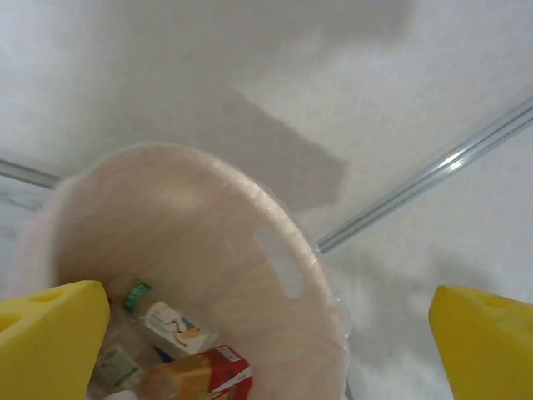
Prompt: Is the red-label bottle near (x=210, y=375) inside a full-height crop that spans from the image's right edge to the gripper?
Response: no

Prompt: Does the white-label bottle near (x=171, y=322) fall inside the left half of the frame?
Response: yes

